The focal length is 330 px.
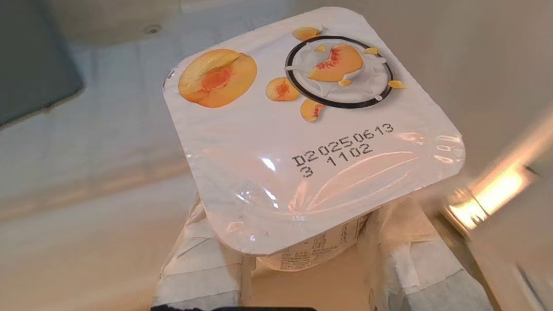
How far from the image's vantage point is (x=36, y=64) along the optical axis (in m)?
0.197

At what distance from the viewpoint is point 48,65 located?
0.662 feet

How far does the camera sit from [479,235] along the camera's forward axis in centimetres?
17.9

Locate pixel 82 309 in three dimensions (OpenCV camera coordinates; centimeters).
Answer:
(-9.1, 7.2, 15.2)

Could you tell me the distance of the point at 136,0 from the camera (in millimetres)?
257

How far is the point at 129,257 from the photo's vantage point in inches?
6.34

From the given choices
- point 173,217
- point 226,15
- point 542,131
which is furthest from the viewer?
point 226,15

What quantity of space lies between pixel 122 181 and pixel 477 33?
0.189 metres

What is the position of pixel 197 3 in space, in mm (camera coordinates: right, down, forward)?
(-65, -124, 278)

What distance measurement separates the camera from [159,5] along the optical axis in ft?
0.882

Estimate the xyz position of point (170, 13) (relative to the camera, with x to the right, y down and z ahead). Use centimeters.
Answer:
(-8.6, -11.5, 27.3)

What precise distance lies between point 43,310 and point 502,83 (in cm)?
22.8

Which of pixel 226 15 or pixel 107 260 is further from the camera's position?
pixel 226 15

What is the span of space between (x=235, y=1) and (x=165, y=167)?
0.164 meters

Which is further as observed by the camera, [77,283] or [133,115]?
[133,115]

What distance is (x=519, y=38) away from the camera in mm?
132

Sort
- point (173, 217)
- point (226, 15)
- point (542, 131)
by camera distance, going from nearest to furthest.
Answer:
point (542, 131)
point (173, 217)
point (226, 15)

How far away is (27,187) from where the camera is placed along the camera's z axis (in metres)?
0.182

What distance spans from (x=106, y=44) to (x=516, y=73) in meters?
0.257

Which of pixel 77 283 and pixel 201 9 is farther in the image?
pixel 201 9

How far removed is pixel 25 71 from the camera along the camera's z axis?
0.196 metres

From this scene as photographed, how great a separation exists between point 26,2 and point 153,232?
0.137 m
